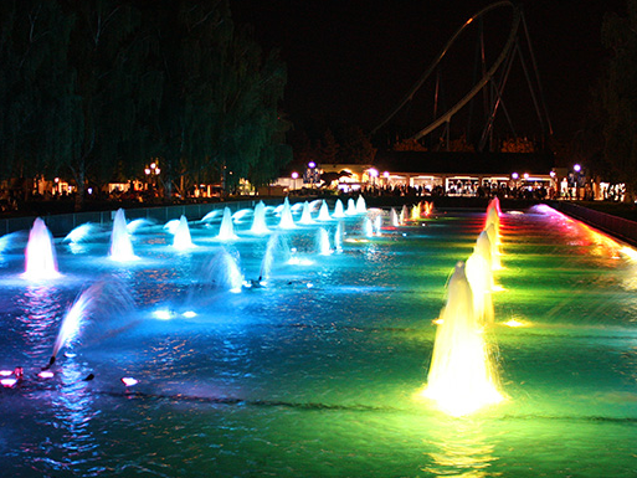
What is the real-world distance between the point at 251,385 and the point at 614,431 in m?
3.91

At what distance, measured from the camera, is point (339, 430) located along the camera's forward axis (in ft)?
28.3

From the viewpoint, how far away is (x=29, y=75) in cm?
3583

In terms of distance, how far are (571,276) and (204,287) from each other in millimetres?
9197

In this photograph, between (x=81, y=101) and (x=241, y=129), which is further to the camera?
(x=241, y=129)

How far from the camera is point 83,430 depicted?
333 inches

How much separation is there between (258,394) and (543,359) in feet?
13.7

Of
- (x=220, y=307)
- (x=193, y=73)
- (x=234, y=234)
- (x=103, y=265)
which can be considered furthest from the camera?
(x=193, y=73)

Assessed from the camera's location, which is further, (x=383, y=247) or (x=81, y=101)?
(x=81, y=101)

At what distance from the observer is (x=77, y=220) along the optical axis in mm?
35081

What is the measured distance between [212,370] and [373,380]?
77.3 inches

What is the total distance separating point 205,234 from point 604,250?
1694 centimetres

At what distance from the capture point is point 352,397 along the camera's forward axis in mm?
9844

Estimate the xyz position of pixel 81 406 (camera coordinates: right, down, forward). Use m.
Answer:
(-2.40, 1.70, 9.26)

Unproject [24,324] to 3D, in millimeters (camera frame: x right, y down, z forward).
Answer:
(-4561, 1328, 14148)

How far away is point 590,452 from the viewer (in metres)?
8.04

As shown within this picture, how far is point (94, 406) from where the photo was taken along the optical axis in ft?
30.4

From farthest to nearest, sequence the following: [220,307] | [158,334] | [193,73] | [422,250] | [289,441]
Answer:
[193,73] → [422,250] → [220,307] → [158,334] → [289,441]

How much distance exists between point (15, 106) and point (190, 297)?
2023 cm

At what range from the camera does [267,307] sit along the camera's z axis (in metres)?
16.6

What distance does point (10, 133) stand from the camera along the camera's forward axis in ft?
115

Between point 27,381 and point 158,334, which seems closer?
point 27,381

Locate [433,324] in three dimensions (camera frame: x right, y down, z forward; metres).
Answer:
(1.85, 1.37, 14.77)
